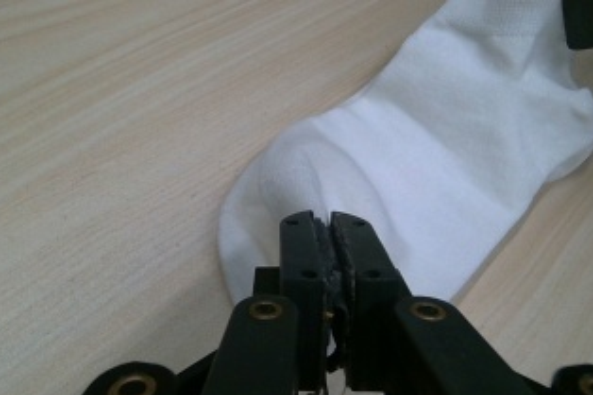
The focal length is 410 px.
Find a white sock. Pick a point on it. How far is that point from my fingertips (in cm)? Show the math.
Where the fingertips would meet: at (322, 254), depth ~ 11.4 cm
White sock: at (429, 157), depth ~ 16.3 cm
Ahead = object depth - fingertip depth = 16.3 - 11.4 = 4.9 cm
Right of the fingertips ~ 4.7 cm
Down from the fingertips ~ -3.5 cm
Distance = sqrt(ahead**2 + right**2 + down**2) = sqrt(4.9**2 + 4.7**2 + (-3.5)**2) = 7.6 cm
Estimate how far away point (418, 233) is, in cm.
14.4
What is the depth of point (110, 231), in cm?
13.2
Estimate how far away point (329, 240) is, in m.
0.095
